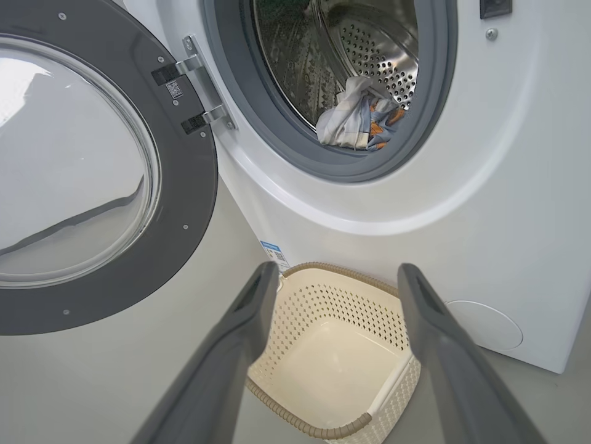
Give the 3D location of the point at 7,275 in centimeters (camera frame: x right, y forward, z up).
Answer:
(-38.1, 41.9, -7.1)

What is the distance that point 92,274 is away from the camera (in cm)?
47.0

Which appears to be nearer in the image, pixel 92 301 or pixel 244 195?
pixel 92 301

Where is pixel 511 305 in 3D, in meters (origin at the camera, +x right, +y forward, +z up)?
(0.241, 0.307, -0.094)

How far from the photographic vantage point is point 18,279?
0.427 meters

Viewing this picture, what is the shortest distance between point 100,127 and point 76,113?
0.094 feet

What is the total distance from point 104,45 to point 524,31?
445 mm

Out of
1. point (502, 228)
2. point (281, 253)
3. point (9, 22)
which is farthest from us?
point (281, 253)

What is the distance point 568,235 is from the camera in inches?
8.74

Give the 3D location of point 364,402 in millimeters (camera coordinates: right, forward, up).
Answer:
(103, 435, -270)

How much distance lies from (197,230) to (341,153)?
274 mm

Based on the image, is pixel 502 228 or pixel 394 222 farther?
pixel 394 222

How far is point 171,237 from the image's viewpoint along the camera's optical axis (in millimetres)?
503

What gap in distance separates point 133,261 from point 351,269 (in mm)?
345

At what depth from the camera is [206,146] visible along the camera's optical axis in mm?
476

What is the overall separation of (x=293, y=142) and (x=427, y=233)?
0.772 ft

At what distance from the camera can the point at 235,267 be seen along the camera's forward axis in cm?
83.7

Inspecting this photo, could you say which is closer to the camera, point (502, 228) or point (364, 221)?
point (502, 228)

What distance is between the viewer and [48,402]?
0.672 m

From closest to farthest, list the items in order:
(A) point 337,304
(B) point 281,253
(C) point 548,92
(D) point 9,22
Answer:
(C) point 548,92 < (D) point 9,22 < (A) point 337,304 < (B) point 281,253

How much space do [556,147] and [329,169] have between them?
0.840 ft

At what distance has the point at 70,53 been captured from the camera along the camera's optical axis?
0.369 metres

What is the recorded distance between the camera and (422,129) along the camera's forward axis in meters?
0.276
